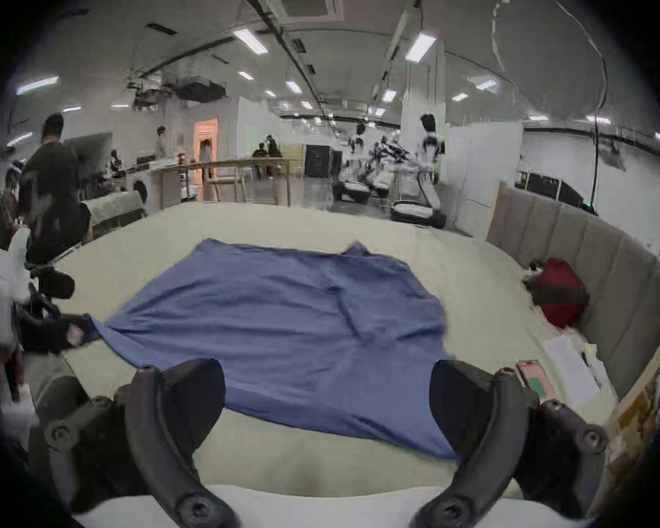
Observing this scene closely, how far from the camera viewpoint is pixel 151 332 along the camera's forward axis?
0.256 m

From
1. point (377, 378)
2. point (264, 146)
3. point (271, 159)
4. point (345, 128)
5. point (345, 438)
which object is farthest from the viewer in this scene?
point (345, 128)

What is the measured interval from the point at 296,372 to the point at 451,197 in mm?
3706

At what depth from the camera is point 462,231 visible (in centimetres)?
277.8

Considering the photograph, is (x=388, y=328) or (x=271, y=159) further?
(x=271, y=159)

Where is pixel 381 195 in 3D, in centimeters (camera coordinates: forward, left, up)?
(461.2, -121.0, 161.3)

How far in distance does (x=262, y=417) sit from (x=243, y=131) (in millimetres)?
7851

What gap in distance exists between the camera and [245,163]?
1.729 m

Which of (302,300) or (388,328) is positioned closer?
(388,328)

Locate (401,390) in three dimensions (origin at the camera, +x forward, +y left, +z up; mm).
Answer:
(234, -97, -169)

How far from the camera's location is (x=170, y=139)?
494.3 cm

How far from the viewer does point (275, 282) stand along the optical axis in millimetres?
418

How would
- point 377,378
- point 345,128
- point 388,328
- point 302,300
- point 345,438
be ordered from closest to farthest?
1. point 345,438
2. point 377,378
3. point 388,328
4. point 302,300
5. point 345,128

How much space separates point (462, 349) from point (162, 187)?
10.146 ft

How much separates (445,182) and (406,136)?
2.569 m

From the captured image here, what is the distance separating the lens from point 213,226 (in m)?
0.754

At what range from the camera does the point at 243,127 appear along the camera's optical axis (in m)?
5.677

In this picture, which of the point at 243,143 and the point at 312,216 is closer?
the point at 312,216

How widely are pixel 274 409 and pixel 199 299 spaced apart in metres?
0.259

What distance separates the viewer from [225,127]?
17.757 feet

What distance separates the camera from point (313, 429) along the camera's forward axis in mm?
186

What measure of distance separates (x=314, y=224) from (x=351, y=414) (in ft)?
2.470

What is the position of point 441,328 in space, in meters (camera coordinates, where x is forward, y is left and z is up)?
(0.338, -0.208, -0.119)
